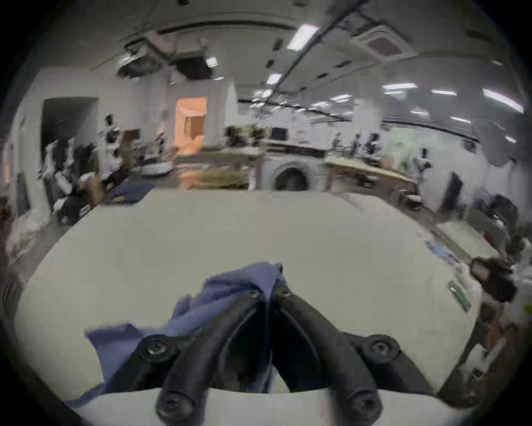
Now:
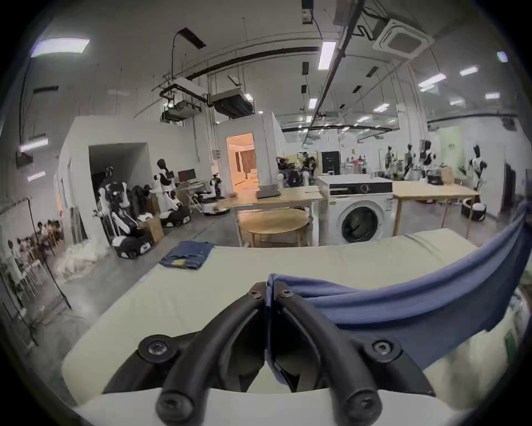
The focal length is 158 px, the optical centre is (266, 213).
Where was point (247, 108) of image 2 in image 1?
[207, 72]
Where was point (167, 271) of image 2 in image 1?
[105, 210]
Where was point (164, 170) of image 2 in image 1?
[110, 128]
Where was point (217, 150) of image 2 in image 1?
[166, 111]
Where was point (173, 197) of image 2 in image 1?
[116, 156]
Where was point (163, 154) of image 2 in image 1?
[113, 111]
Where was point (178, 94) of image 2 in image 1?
[143, 48]
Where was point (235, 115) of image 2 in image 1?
[193, 77]
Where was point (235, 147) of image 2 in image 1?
[186, 111]
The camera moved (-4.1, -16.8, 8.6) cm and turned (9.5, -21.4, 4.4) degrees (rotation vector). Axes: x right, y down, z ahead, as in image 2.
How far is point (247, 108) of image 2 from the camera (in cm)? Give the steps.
Same point in image 1: (207, 72)
Lens distortion: too large to triangulate
Estimated depth ≈ 482.7 cm
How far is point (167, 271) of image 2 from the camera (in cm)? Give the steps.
Same point in image 1: (105, 210)
Lens distortion: too large to triangulate
Estimated depth ≈ 67.5 cm
